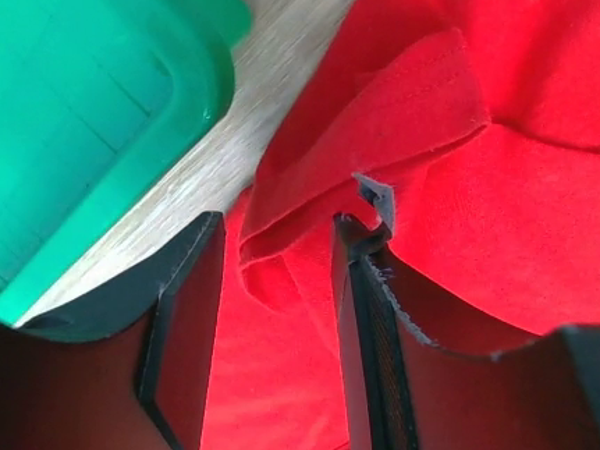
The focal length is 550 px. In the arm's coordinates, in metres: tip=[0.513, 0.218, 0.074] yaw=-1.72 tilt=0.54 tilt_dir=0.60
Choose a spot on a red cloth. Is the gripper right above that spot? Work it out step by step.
Red cloth: at (524, 71)
Where the gripper would land: (283, 220)
Error right in the image ~ 0.056 m
Error up in the image ~ 0.040 m
Image right, in the arm's axes = (cos(yaw), sin(yaw)) = (cos(-1.72), sin(-1.72)) = (-0.149, -0.989)
Image up, in the arm's axes = (-sin(yaw), cos(yaw)) = (0.989, -0.149)
Move = error right * image right + error up * image up = 0.056 * (-0.149, -0.989) + 0.040 * (0.989, -0.149) = (0.031, -0.061) m
New position = tip + move = (0.513, 0.218) + (0.031, -0.061) = (0.544, 0.157) m
Distance to move = sqrt(0.031**2 + (-0.061)**2) = 0.068 m
Lined up (within 0.02 m)? 0.068 >= 0.02, so no
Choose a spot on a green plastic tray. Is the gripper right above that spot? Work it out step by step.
Green plastic tray: at (38, 36)
Where the gripper would land: (283, 220)
Error right in the image ~ -0.119 m
Error up in the image ~ 0.031 m
Image right, in the arm's axes = (cos(yaw), sin(yaw)) = (cos(-1.72), sin(-1.72)) = (-0.149, -0.989)
Image up, in the arm's axes = (-sin(yaw), cos(yaw)) = (0.989, -0.149)
Move = error right * image right + error up * image up = -0.119 * (-0.149, -0.989) + 0.031 * (0.989, -0.149) = (0.048, 0.113) m
New position = tip + move = (0.513, 0.218) + (0.048, 0.113) = (0.561, 0.331) m
Distance to move = sqrt(0.048**2 + 0.113**2) = 0.123 m
Lined up (within 0.02 m)? 0.123 >= 0.02, so no
